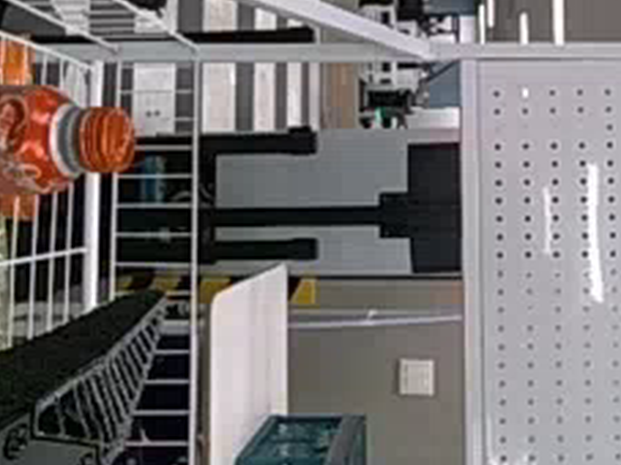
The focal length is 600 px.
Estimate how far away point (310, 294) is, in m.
2.119
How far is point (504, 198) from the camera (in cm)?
53.3
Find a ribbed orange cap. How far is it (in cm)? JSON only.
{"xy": [108, 129], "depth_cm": 33.4}
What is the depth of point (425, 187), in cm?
145.3
